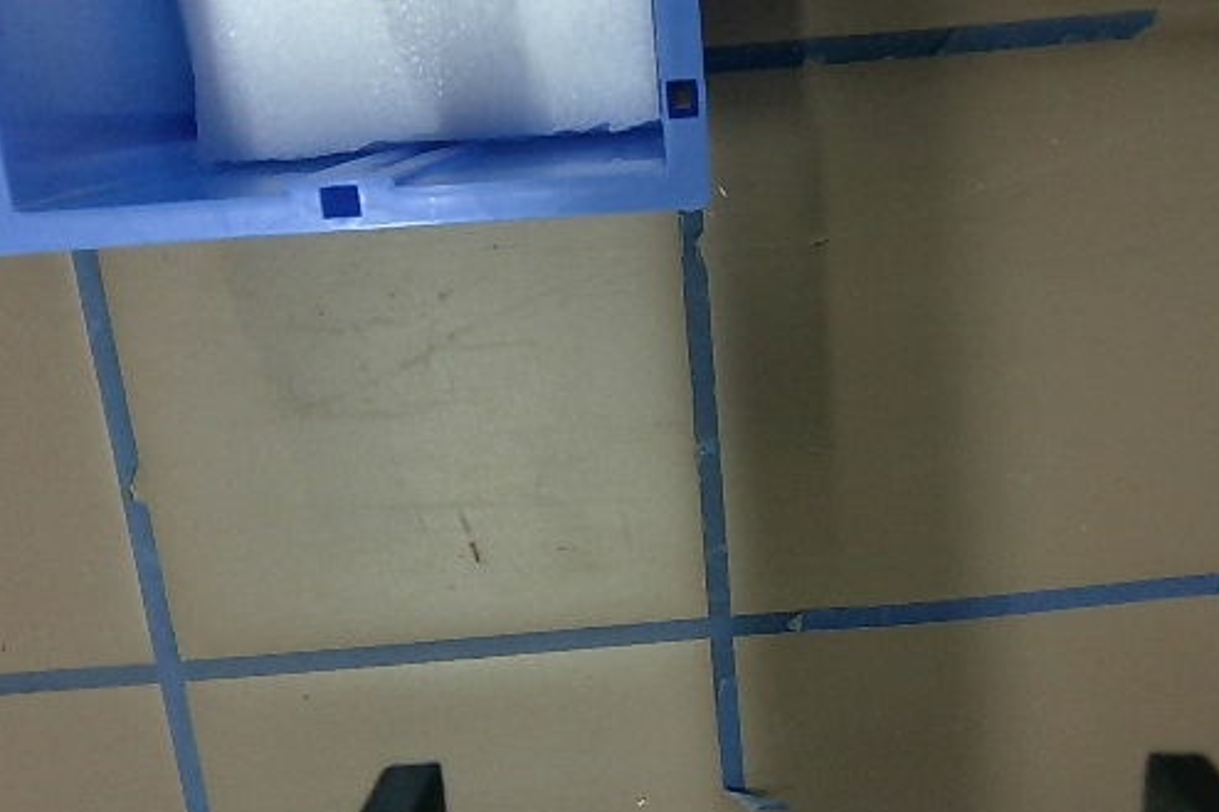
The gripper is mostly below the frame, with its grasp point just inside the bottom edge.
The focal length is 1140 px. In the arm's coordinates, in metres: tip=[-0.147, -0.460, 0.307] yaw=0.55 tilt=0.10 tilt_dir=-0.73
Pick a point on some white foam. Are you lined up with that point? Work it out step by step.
White foam: at (314, 67)
Spot straight below the gripper: (710, 363)
Gap right in the image ≈ -0.137 m
Gap up in the image ≈ 0.118 m
Image right, in the arm's axes = (cos(yaw), sin(yaw)) = (cos(0.55), sin(0.55)) = (0.853, 0.523)
Image up, in the arm's axes = (-sin(yaw), cos(yaw)) = (-0.523, 0.853)
Move = gap right * image right + gap up * image up = -0.137 * (0.853, 0.523) + 0.118 * (-0.523, 0.853) = (-0.179, 0.029) m
Target = tip + move = (-0.147, -0.460) + (-0.179, 0.029) = (-0.326, -0.431) m
Length of the move = sqrt((-0.179)^2 + 0.029^2) = 0.181 m
Lined up (within 0.02 m)? 0.181 >= 0.02, so no
